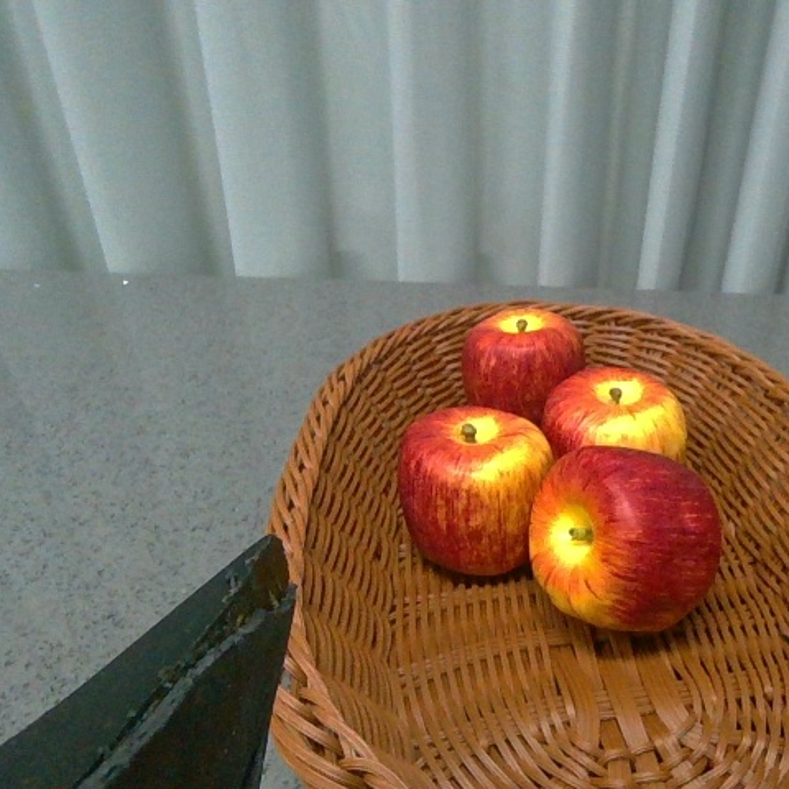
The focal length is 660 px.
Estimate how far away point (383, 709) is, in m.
0.22
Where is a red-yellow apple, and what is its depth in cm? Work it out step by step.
Location: (625, 538)
Edges: (531, 523), (720, 555)
Apparent size = √((720 − 531)² + (555 − 523)²) = 192 px
True size ≈ 6.9 cm
Depth = focal length × true size ÷ apparent size = 660 × 6.9 ÷ 192 = 23.7 cm
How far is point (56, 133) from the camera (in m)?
0.63
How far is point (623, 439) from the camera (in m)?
0.28
